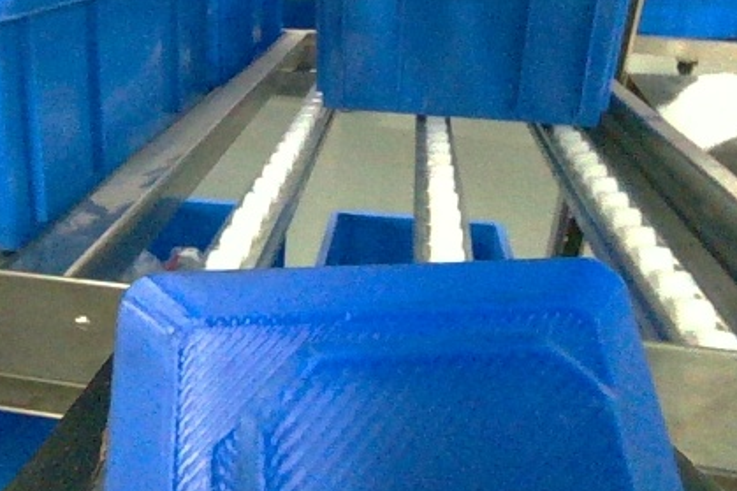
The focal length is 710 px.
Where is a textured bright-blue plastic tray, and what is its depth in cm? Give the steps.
Location: (394, 437)
Edges: (109, 423), (662, 423)
Span in pixels = 662 - 109 = 553 px
True span ~ 5.0 cm
Distance = focal length * true span / span in pixels = 710 * 5.0 / 553 = 6.4 cm
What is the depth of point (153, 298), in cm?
7.1
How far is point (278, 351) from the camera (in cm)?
6.6
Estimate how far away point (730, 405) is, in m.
0.361
